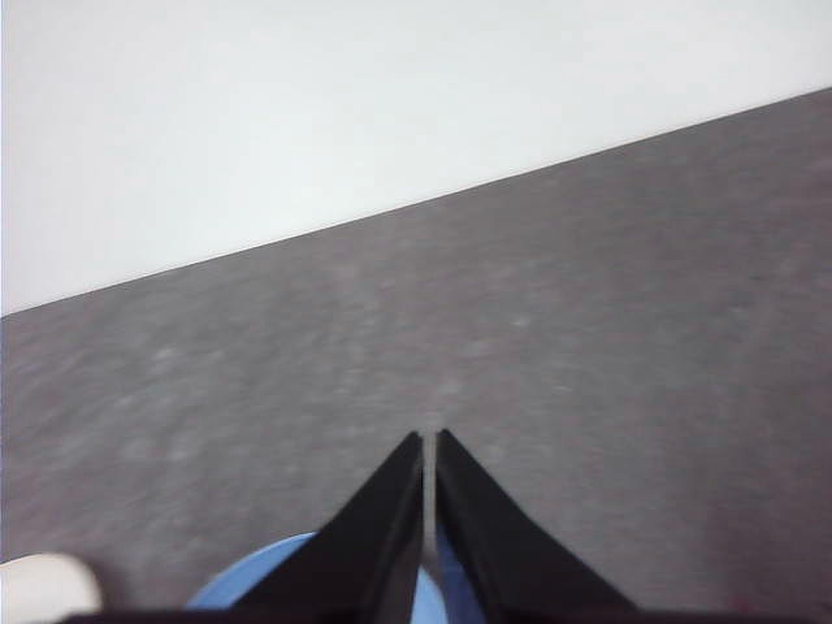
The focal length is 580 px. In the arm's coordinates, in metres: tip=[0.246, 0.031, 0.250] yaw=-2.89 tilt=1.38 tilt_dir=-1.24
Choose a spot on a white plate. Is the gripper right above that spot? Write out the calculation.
White plate: at (44, 584)
Spot straight below the gripper: below the picture
Error right in the picture ≈ -0.375 m
Error up in the picture ≈ 0.164 m
Picture right, in the arm's axes = (cos(yaw), sin(yaw)) = (cos(-2.89), sin(-2.89)) = (-0.969, -0.249)
Picture up, in the arm's axes = (-sin(yaw), cos(yaw)) = (0.249, -0.969)
Move = error right · picture right + error up · picture up = -0.375 · (-0.969, -0.249) + 0.164 · (0.249, -0.969) = (0.404, -0.066) m
Target = tip + move = (0.246, 0.031) + (0.404, -0.066) = (0.650, -0.035) m
Distance to move = √(0.404² + (-0.066)²) = 0.409 m
Lined up (within 0.02 m)? 0.409 ≥ 0.02, so no
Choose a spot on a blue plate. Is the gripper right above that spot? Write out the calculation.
Blue plate: at (255, 594)
Spot straight below the gripper: below the picture
Error right in the picture ≈ -0.010 m
Error up in the picture ≈ -0.047 m, ignoring height (the point only appears above the landing spot because of the viewpoint)
Picture right, in the arm's axes = (cos(yaw), sin(yaw)) = (cos(-2.89), sin(-2.89)) = (-0.969, -0.249)
Picture up, in the arm's axes = (-sin(yaw), cos(yaw)) = (0.249, -0.969)
Move = error right · picture right + error up · picture up = -0.010 · (-0.969, -0.249) + (-0.047) · (0.249, -0.969) = (-0.002, 0.048) m
Target = tip + move = (0.246, 0.031) + (-0.002, 0.048) = (0.244, 0.079) m
Distance to move = √((-0.002)² + 0.048²) = 0.048 m
Lined up (within 0.02 m)? 0.048 ≥ 0.02, so no
